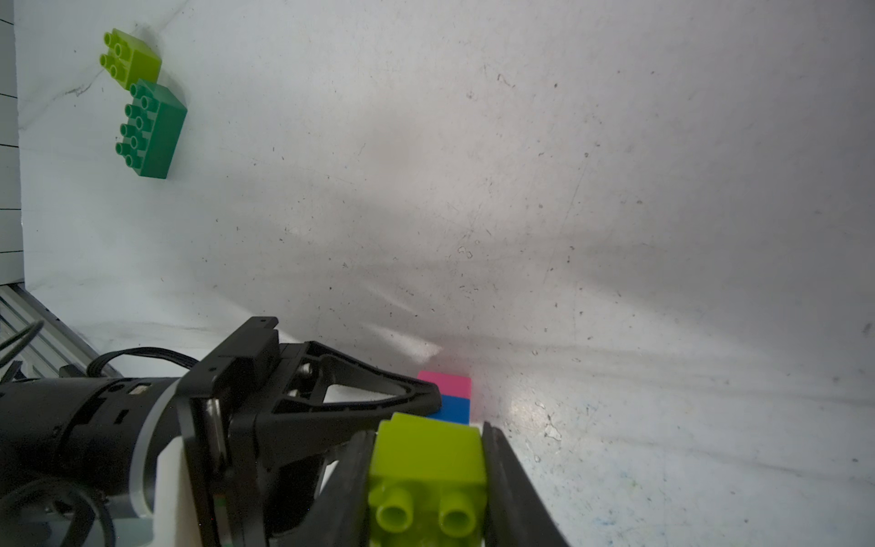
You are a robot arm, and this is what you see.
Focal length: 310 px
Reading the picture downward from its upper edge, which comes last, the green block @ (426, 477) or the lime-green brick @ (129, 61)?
the green block
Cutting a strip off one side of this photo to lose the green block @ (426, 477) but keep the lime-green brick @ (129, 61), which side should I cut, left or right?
right
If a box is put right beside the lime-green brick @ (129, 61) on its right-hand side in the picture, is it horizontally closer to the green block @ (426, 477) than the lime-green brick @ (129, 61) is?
yes
